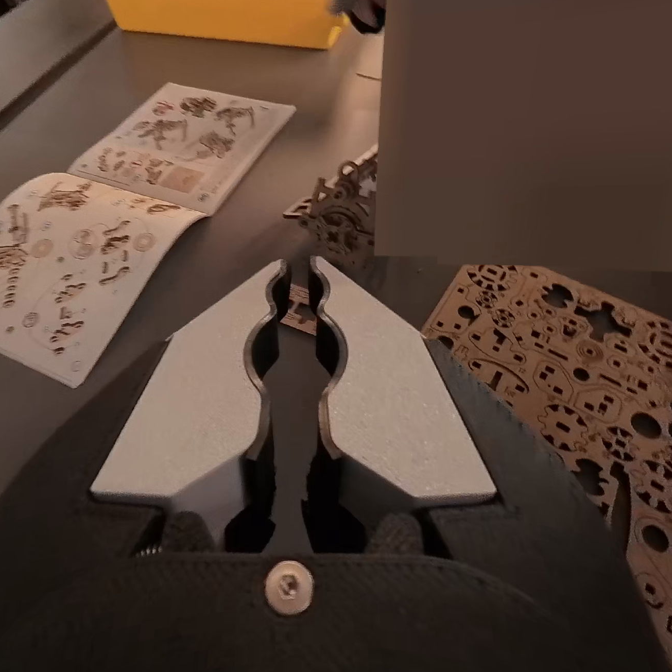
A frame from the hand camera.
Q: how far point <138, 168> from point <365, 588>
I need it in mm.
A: Somewhere around 355 mm.
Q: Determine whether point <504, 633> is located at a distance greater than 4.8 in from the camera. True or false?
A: False
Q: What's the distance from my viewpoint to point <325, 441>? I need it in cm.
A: It's roughly 7.5 cm from the lens.
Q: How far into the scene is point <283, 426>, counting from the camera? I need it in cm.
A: Roughly 22.0 cm from the viewpoint.
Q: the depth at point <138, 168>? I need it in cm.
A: 31.7 cm, roughly.
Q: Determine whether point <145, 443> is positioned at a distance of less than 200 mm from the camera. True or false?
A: True
